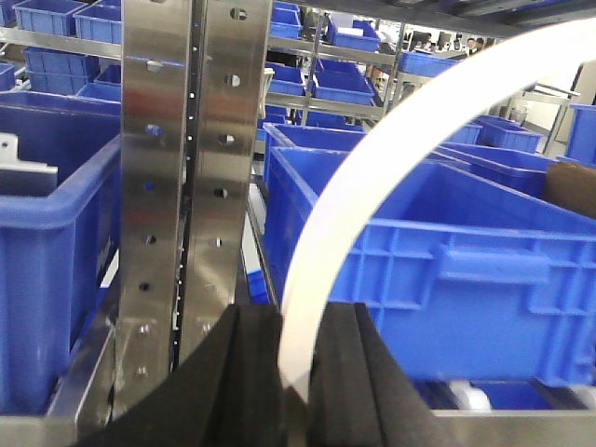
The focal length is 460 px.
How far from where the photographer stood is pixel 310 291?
96 millimetres

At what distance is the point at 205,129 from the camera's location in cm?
36.9

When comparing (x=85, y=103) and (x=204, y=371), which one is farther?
(x=85, y=103)

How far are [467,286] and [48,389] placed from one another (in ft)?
1.146

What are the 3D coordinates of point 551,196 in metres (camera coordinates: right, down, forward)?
(0.486, -0.013, 0.856)

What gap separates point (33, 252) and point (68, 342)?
0.094 m

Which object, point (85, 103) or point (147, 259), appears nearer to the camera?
point (147, 259)

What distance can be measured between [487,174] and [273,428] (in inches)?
38.18

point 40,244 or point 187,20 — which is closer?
point 40,244

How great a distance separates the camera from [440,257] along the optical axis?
1.280 ft

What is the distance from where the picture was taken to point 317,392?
0.085m

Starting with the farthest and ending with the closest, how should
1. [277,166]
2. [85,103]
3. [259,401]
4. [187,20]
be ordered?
1. [85,103]
2. [277,166]
3. [187,20]
4. [259,401]

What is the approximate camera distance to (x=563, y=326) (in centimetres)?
44.8

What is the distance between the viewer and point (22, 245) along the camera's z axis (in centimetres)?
29.2

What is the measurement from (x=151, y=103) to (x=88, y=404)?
232mm

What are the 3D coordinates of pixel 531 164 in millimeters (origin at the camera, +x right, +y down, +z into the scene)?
(645, -105, 1231)

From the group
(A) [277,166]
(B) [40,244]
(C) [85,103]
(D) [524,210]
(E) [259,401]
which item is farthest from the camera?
(C) [85,103]

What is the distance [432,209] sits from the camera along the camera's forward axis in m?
0.806

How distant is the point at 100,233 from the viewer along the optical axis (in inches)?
17.65

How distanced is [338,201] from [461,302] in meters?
0.367

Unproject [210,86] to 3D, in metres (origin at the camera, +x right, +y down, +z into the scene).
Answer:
(-0.060, -0.091, 0.355)

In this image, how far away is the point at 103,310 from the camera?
438 mm

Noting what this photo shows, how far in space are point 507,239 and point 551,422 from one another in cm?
17.1
